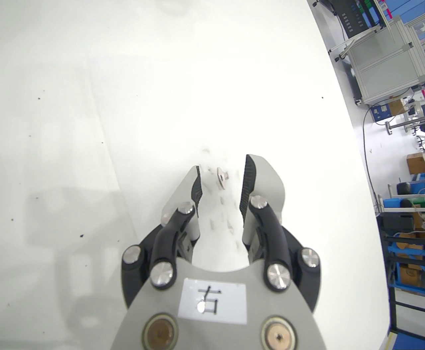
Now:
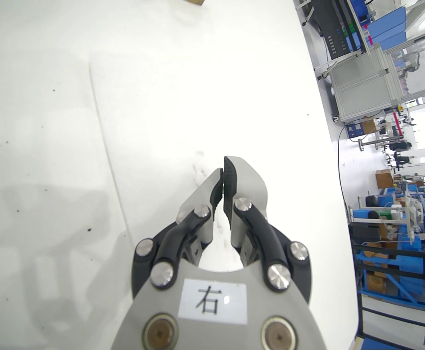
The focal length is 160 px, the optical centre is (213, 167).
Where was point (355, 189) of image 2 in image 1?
[384, 177]
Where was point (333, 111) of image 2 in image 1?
[355, 94]
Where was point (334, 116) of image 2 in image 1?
[356, 99]
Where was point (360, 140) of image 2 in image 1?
[387, 122]
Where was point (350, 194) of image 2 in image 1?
[379, 182]
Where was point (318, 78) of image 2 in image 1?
[336, 59]
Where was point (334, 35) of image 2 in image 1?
[349, 12]
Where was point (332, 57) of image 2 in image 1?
[349, 36]
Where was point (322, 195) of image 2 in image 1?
[344, 186]
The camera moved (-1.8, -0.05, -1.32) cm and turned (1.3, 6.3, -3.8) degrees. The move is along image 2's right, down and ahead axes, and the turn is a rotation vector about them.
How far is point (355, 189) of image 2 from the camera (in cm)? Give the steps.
Same point in image 1: (384, 177)
Lens distortion: too large to triangulate
Depth ≈ 271.7 cm
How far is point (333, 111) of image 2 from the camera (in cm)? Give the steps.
Same point in image 1: (355, 94)
Lens distortion: too large to triangulate
Depth ≈ 264.6 cm
